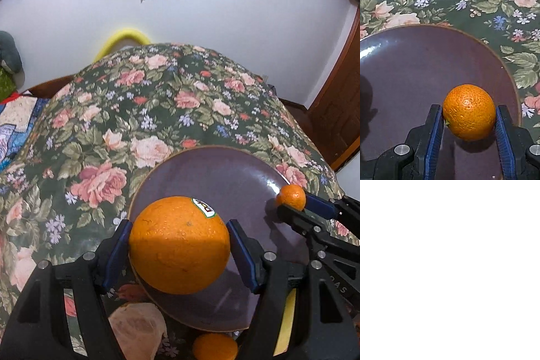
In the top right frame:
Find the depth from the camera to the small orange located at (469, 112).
10.6 cm.
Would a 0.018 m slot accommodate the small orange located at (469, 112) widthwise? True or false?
False.
